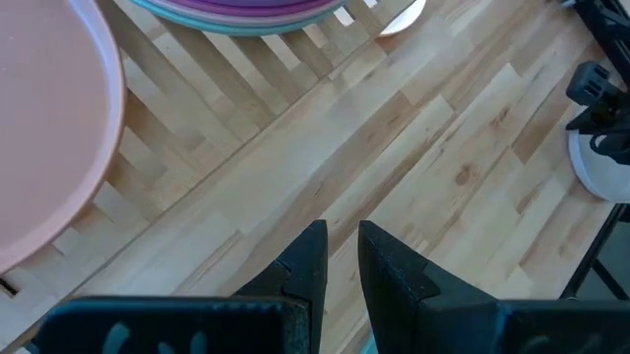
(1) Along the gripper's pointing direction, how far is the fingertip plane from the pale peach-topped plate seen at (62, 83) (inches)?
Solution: Approx. 3.0 in.
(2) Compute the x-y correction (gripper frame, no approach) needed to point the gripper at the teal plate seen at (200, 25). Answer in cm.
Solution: Go 7.1 cm left and 7.5 cm up.
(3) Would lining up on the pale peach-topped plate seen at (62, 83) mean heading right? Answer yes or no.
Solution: No.
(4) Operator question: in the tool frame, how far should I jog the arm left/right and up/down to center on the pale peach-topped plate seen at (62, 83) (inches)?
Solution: Move 5.7 in left and 1.8 in up.
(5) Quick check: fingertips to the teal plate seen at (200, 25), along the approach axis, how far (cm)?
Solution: Looks like 8.5 cm.
